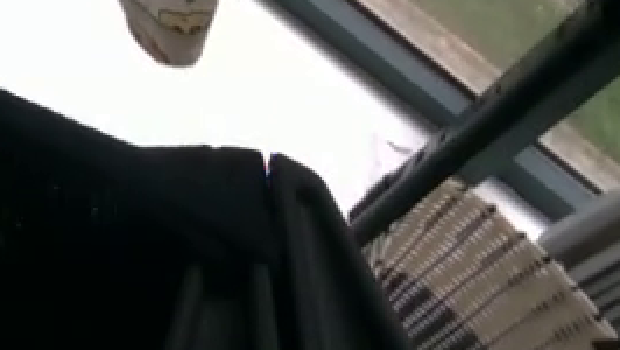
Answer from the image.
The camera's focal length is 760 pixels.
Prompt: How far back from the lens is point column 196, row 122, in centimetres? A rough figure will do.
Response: That's 127 cm.

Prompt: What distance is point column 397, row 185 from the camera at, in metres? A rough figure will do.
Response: Approximately 0.67 m.

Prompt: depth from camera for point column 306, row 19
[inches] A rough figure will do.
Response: About 59 in from the camera.

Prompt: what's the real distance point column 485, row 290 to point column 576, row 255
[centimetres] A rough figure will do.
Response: Around 56 cm.

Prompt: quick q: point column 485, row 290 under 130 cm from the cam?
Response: Yes

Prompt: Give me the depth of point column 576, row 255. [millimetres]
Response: I'd estimate 1367 mm.

